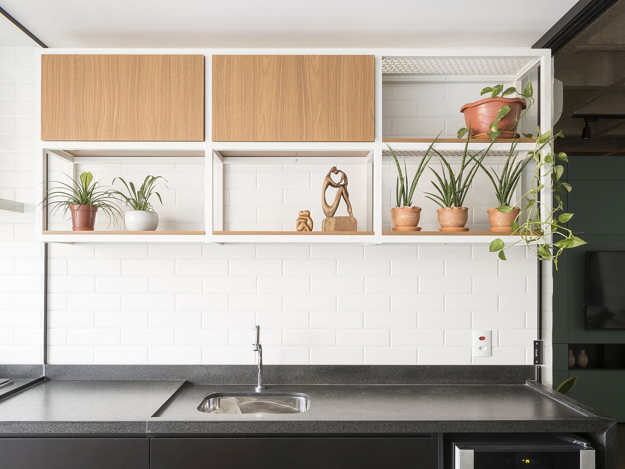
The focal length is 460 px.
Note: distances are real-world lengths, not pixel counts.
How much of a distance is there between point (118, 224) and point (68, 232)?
328mm

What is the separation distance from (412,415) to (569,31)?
66.5 inches

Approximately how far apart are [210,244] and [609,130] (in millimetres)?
2335

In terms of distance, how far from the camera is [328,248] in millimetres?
2183

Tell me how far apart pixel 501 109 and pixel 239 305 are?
1412mm

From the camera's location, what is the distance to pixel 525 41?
7.13 ft

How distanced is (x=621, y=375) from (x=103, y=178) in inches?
137

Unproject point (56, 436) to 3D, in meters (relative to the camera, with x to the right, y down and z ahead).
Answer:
(-0.88, 0.69, 1.55)

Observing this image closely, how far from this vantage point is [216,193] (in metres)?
2.08

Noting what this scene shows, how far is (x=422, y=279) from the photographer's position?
86.4 inches

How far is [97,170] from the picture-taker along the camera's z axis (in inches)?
85.2

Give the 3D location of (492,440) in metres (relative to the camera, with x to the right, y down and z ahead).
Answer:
(0.63, 0.73, 1.64)

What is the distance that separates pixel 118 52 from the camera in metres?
1.88

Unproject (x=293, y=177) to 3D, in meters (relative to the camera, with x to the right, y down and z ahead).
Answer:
(-0.09, -0.27, 2.20)

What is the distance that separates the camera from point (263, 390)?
2041mm

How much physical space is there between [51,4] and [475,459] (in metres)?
2.31

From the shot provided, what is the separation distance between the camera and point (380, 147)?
1.92 m

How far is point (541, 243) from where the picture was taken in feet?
6.32
